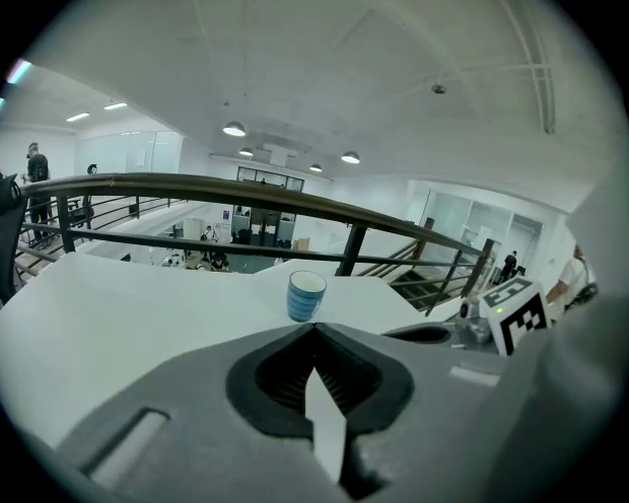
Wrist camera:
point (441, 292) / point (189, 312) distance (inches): 81
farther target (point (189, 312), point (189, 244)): point (189, 244)
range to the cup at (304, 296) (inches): 11
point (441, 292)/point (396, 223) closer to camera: point (396, 223)
